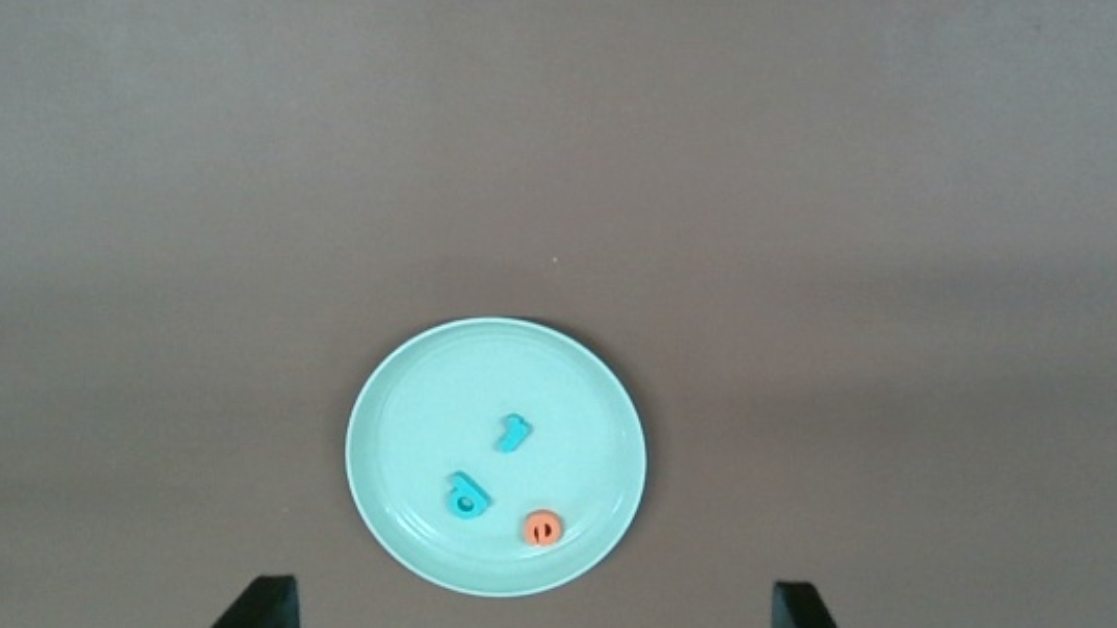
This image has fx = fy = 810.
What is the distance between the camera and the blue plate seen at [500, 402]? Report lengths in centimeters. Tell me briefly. Looks like 54.5 centimetres.
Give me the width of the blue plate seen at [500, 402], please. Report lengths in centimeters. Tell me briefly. 19.8 centimetres wide.
